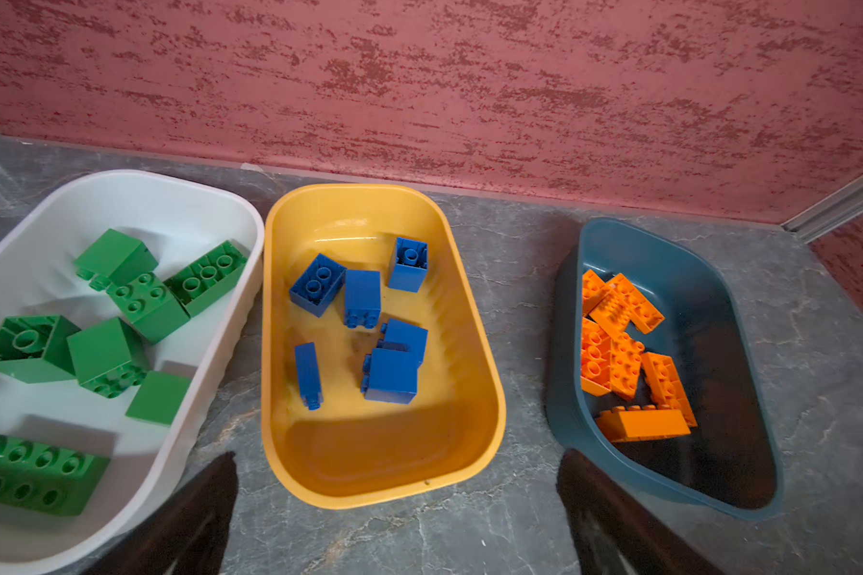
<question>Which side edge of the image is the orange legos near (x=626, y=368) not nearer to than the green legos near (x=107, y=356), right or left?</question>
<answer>left</answer>
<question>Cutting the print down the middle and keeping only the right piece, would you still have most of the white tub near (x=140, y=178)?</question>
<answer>no</answer>
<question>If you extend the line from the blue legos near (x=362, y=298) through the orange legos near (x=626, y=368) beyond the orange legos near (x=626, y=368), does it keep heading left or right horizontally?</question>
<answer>right</answer>
